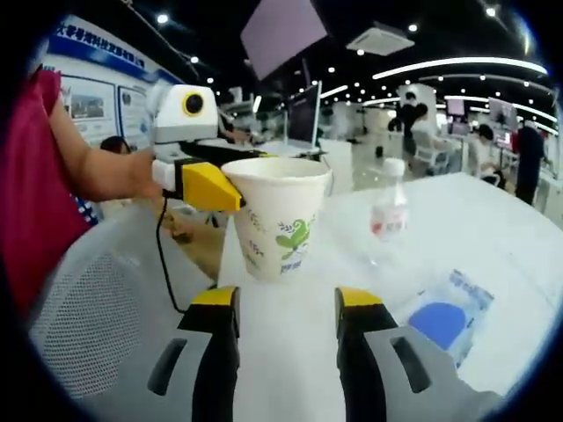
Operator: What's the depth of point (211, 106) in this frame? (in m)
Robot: about 0.175 meters
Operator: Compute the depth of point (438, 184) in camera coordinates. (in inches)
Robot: about 22.8 inches
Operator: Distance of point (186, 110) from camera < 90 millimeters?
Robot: nope
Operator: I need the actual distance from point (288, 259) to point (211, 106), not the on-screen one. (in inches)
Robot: about 7.0 inches
